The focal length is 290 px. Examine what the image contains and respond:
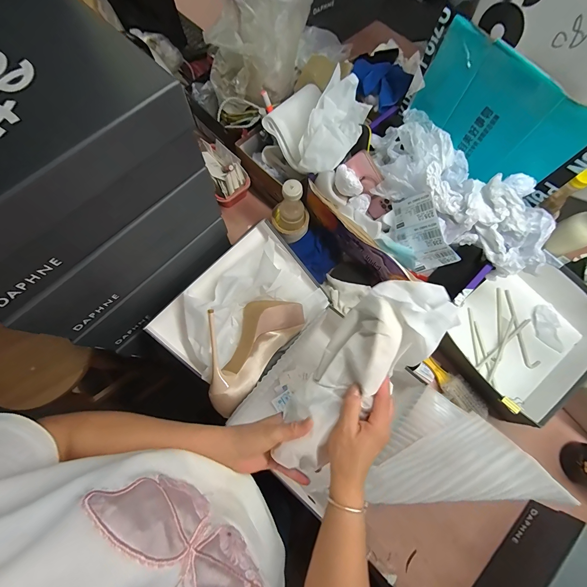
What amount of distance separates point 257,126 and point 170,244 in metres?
0.432

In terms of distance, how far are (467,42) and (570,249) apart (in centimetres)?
44.9

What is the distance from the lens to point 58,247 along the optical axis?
31.0cm

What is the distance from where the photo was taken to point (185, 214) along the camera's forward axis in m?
0.422

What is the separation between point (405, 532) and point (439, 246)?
1.818ft

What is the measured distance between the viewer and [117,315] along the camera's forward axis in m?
0.465

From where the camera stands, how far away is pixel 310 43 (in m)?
0.749

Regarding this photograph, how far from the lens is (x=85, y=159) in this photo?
0.266m

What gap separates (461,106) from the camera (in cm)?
57.2

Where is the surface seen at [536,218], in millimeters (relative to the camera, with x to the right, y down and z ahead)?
(449, -139, 537)

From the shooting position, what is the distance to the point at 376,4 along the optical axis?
3.041 feet

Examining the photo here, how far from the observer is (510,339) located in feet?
2.192

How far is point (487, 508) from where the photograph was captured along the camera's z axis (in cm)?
56.9

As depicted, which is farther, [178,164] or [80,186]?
[178,164]

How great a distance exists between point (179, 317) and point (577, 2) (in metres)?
0.757

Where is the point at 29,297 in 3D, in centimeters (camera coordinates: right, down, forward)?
(-29.5, 0.4, 32.5)

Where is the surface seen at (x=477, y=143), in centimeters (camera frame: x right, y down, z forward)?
(37.3, -30.4, 59.0)

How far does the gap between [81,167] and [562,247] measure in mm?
837

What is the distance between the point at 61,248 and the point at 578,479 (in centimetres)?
94.1

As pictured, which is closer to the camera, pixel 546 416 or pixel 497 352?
pixel 546 416

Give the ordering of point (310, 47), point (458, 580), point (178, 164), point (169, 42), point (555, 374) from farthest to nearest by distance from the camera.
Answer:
point (169, 42), point (310, 47), point (555, 374), point (458, 580), point (178, 164)

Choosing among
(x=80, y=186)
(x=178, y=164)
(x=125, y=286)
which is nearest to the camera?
(x=80, y=186)

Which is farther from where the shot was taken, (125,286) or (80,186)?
(125,286)
